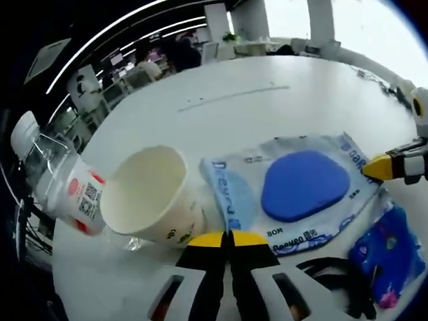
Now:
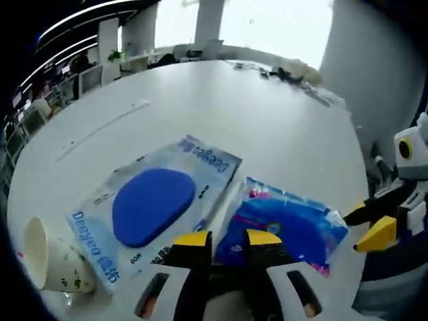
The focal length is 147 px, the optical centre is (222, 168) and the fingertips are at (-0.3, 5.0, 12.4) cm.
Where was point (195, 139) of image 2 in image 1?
[351, 140]
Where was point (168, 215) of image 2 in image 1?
[322, 201]
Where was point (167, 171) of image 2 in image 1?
[328, 160]
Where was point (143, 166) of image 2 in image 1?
[305, 146]
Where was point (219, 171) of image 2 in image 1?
[368, 182]
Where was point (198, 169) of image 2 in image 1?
[352, 172]
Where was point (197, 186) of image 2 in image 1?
[350, 187]
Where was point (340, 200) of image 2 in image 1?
out of view
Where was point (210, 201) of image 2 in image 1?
[360, 204]
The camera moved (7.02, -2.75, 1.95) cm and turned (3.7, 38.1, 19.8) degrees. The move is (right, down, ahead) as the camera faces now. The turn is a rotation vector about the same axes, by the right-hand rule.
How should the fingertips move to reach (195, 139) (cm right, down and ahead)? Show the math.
In image 1: (351, 140)
Lens distortion: too large to triangulate
Depth ≈ 21.4 cm
Right of the camera ≈ -4.1 cm
Down from the camera ≈ -4.5 cm
Offset = (right, down, depth) - fingertips = (-4.1, -4.5, 21.4) - (-0.3, 5.0, 12.4) = (-3.8, -9.5, 9.0) cm
Between the fingers? no
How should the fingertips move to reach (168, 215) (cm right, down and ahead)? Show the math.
In image 1: (322, 201)
Lens distortion: too large to triangulate
Depth ≈ 13.8 cm
Right of the camera ≈ -5.6 cm
Down from the camera ≈ 4.7 cm
Offset = (right, down, depth) - fingertips = (-5.6, 4.7, 13.8) - (-0.3, 5.0, 12.4) = (-5.3, -0.3, 1.4) cm
Between the fingers? no
